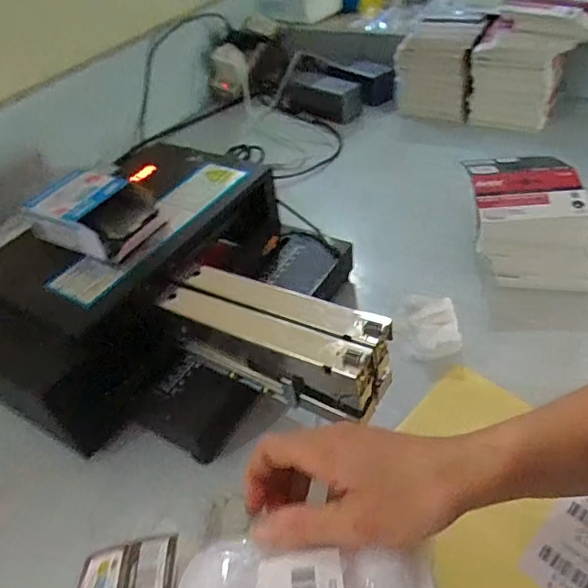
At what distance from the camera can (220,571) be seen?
25.0 cm

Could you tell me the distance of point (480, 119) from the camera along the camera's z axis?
761mm

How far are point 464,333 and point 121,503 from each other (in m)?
0.326

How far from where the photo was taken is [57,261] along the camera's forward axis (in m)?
0.444

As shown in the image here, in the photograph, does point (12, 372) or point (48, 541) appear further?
point (12, 372)

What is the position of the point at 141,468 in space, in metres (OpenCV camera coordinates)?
(-0.125, 0.142, 0.408)

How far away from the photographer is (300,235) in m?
0.538

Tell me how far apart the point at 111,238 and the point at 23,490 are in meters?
0.215

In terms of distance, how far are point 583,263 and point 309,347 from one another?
31.5 centimetres

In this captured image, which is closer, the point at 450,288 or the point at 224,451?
the point at 224,451

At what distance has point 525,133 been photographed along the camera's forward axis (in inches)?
29.07

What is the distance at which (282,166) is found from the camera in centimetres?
74.5

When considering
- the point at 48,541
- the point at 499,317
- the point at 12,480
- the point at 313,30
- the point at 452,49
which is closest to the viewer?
the point at 48,541

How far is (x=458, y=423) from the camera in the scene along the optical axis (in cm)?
42.0

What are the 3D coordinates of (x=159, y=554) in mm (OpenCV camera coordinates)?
(-71, 138, 265)

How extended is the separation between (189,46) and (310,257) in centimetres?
60.0

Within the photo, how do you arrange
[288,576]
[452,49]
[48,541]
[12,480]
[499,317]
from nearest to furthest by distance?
[288,576], [48,541], [12,480], [499,317], [452,49]

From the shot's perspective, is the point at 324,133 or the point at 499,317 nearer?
the point at 499,317

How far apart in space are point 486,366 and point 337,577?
0.867 ft

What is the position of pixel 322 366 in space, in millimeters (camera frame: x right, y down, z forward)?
(19, 47, 326)

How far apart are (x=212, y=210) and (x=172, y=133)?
43.4 centimetres

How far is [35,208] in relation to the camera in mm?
431

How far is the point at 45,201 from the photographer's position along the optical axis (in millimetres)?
436
